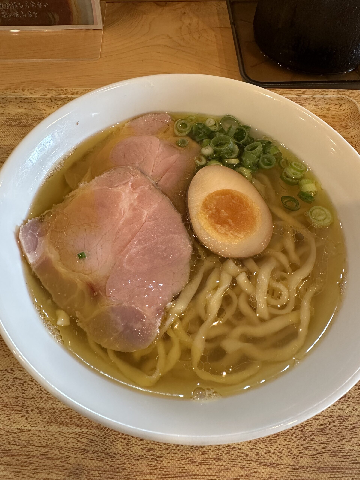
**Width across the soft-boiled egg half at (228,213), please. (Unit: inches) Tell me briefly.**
Roughly 1.6in.

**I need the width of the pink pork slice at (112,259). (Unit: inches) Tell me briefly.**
I'd estimate 3.6in.

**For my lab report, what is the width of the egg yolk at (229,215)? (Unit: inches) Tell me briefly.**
I'd estimate 1.3in.

